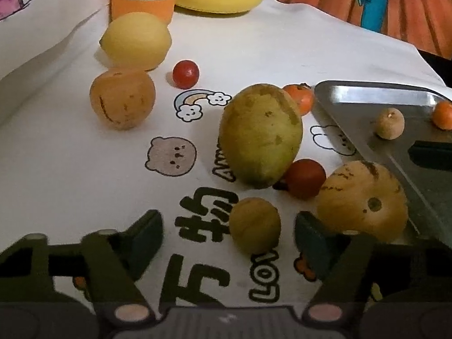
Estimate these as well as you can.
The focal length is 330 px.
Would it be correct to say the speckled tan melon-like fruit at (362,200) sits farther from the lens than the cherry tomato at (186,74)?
no
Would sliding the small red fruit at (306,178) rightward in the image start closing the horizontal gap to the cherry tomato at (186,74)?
no
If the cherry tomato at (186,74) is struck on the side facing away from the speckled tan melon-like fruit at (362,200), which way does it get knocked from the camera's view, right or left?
right
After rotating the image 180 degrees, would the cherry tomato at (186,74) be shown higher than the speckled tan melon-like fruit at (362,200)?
no
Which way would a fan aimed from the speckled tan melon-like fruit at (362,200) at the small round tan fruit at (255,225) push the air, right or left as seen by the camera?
left
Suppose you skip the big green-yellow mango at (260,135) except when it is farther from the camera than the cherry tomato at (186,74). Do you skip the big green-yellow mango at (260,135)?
yes
